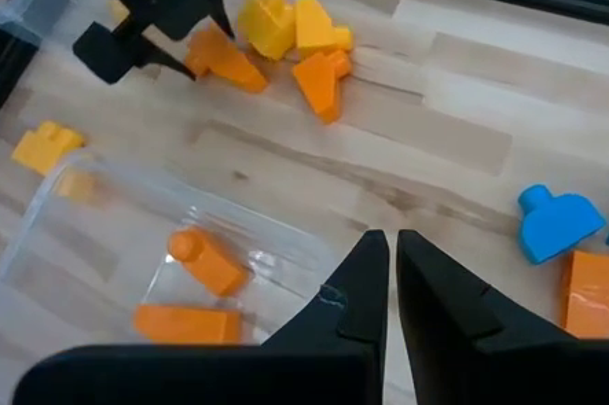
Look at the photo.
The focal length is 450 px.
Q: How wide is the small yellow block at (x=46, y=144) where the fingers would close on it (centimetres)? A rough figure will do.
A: Something like 6 centimetres.
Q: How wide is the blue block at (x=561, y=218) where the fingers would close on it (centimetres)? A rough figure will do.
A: Something like 6 centimetres.
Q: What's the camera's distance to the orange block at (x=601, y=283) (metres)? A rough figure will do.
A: That's 0.35 metres.
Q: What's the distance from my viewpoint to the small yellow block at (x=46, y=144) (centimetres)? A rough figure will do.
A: Roughly 51 centimetres from the viewpoint.
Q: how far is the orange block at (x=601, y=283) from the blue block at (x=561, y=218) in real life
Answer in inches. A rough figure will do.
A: It comes to 2 inches.
